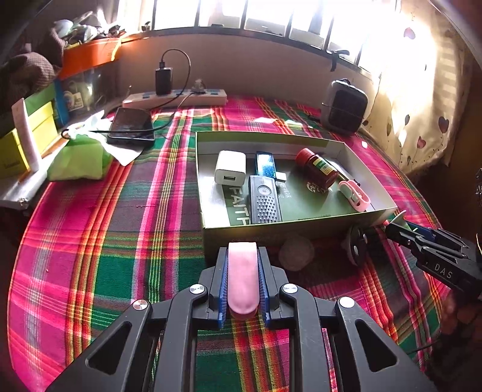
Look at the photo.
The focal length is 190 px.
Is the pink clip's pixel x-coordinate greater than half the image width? yes
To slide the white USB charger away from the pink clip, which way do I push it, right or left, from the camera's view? left
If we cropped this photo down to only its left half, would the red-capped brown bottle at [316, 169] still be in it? no
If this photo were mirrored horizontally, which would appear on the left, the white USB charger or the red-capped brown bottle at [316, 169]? the red-capped brown bottle
